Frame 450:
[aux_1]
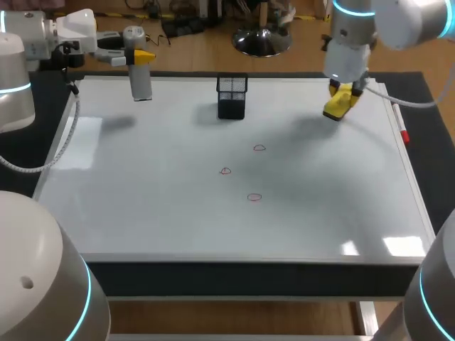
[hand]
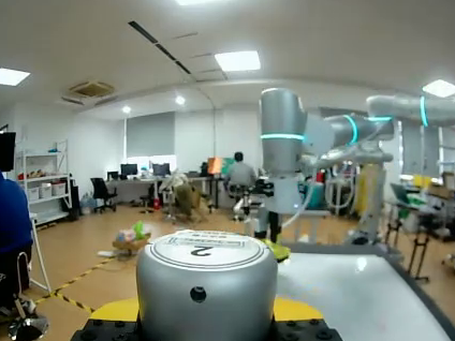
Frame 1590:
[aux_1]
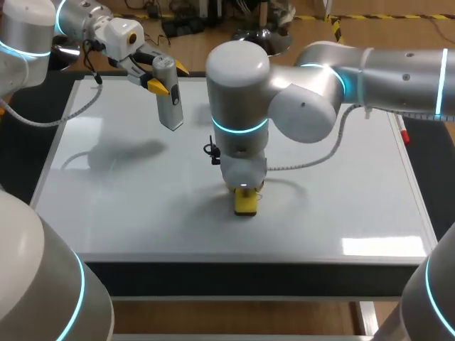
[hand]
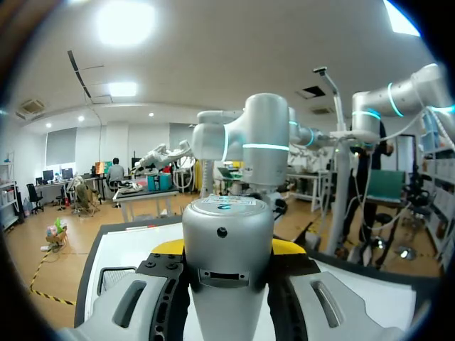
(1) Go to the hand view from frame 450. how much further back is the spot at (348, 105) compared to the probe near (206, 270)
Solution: Approximately 14.9 ft
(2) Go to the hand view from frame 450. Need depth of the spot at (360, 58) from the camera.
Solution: Approximately 8.6 ft
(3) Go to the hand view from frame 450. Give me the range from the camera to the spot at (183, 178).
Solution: Approximately 14.5 ft
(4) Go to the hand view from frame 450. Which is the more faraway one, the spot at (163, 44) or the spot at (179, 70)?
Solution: The spot at (179, 70)
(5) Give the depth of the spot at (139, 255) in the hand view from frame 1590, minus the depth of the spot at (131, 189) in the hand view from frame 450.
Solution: -17.1 ft
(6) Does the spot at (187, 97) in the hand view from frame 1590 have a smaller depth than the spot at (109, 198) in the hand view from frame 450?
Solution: Yes
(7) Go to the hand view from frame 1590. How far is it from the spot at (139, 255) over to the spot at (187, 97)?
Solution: Approximately 12.2 ft
